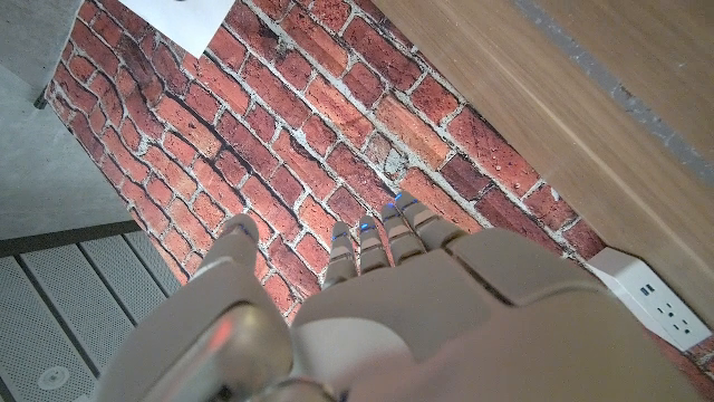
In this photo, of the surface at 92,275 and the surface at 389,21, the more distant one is the surface at 92,275.
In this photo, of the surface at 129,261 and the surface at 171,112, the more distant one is the surface at 129,261.
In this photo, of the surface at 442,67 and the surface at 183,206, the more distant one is the surface at 183,206.
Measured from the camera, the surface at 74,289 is 1100 mm away.
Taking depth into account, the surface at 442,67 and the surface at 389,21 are 146 mm apart.
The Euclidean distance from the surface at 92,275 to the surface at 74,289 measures 86 mm.
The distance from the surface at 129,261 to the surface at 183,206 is 993 mm.
